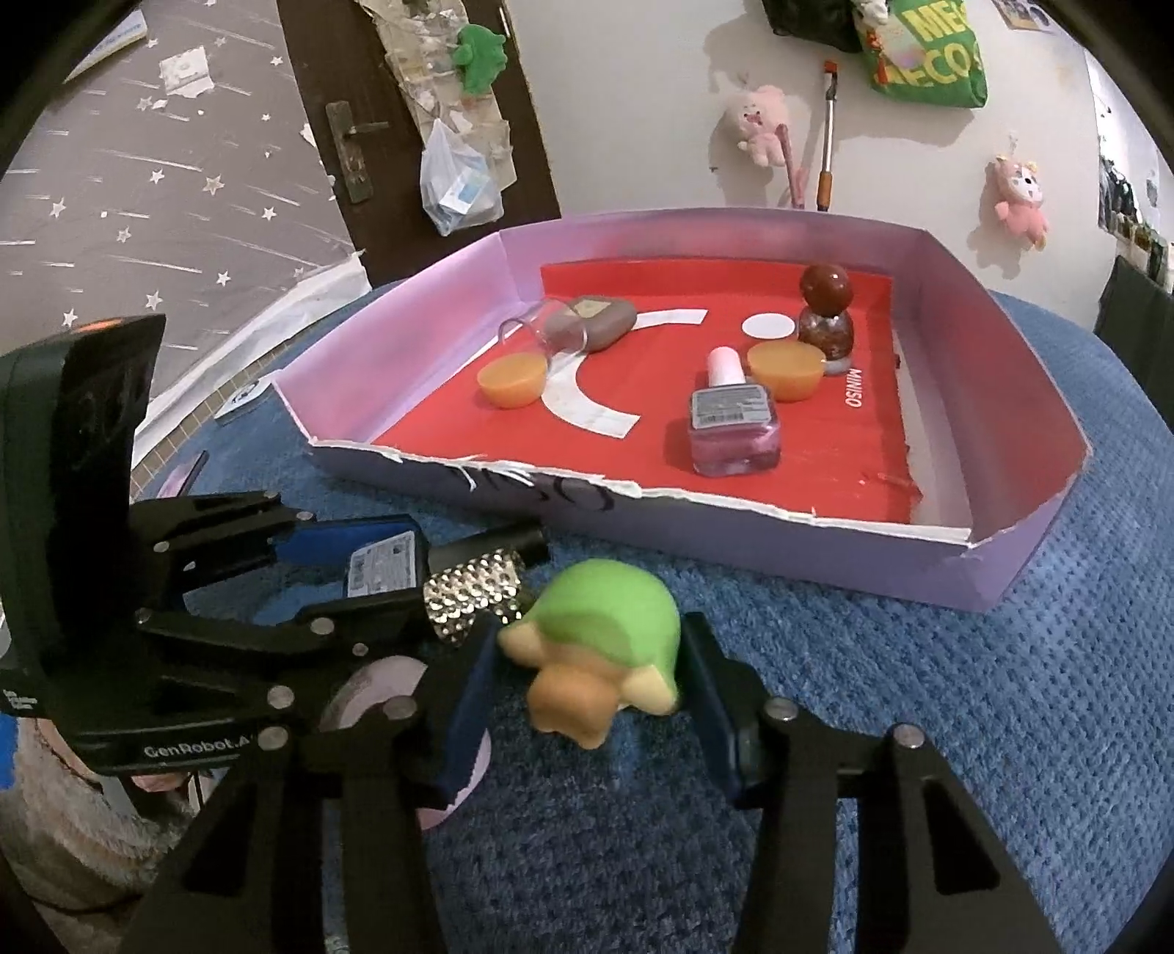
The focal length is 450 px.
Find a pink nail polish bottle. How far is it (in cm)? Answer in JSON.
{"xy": [731, 415], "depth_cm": 15.6}
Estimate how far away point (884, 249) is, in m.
0.197
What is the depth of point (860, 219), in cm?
19.3
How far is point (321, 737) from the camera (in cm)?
6.7
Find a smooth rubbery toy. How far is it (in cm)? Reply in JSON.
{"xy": [601, 634], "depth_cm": 9.7}
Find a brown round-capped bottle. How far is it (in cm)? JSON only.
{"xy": [825, 323], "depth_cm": 18.0}
